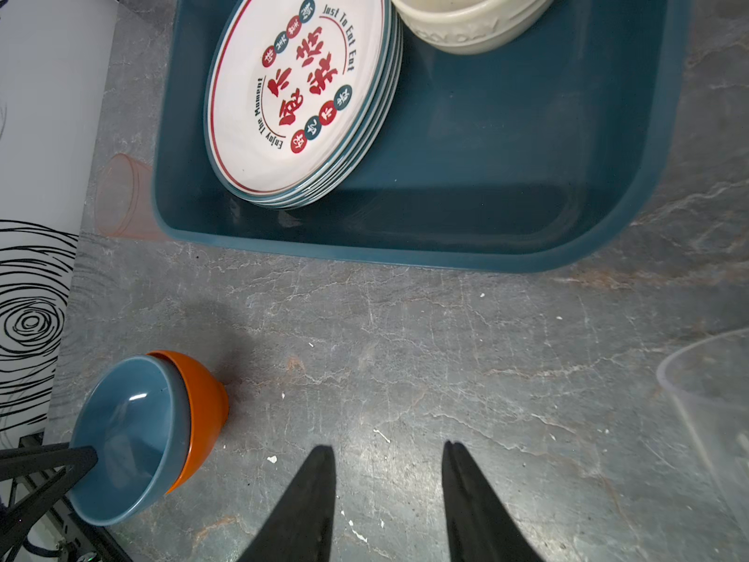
Q1. Splitting the image down the middle and listing items per half, on which half's list, left or right, does the blue bowl seen at [132, 422] not appear?
A1. Right

Q2. Reading the photo right to left like a line of Arabic text, do you come to the orange bowl seen at [207, 395] before or after the photo's centre?
A2. After

